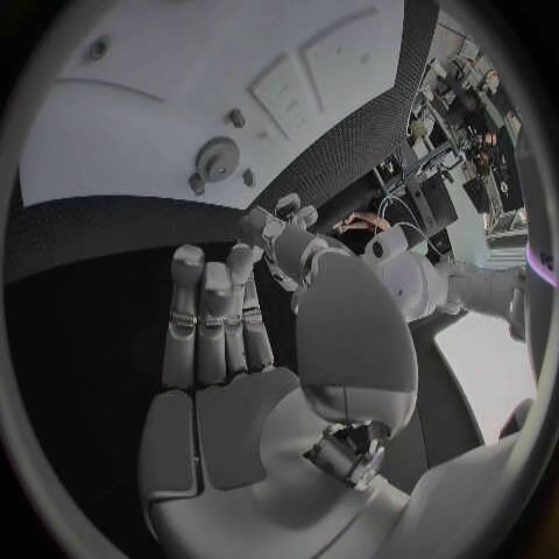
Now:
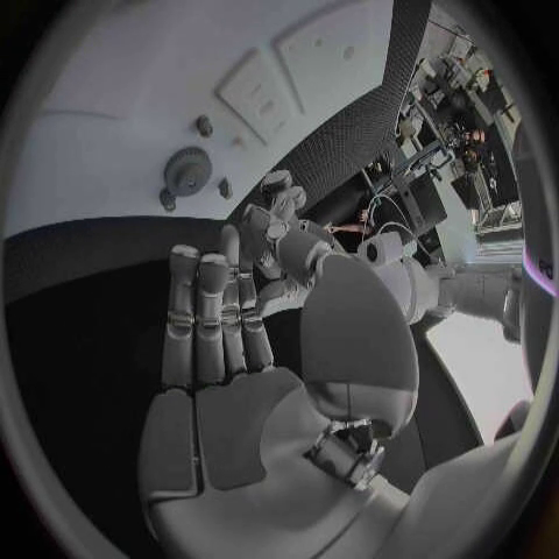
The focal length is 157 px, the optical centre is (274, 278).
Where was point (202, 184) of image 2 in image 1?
[230, 172]
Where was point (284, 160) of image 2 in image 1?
[303, 154]
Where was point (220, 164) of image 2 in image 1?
[247, 155]
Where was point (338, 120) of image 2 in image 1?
[353, 119]
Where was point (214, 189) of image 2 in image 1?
[240, 177]
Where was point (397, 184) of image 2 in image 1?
[409, 184]
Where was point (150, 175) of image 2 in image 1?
[183, 159]
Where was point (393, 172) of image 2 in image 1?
[404, 172]
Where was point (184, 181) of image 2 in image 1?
[214, 167]
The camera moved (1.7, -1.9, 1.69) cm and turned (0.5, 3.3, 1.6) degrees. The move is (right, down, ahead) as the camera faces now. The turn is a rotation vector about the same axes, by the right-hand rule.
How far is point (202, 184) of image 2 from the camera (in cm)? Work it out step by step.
In image 1: (230, 172)
Lens distortion: too large to triangulate
Depth by eye ≈ 17.6 cm
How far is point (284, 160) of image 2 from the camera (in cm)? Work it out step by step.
In image 1: (303, 154)
Lens distortion: too large to triangulate
Depth by eye ≈ 26.6 cm
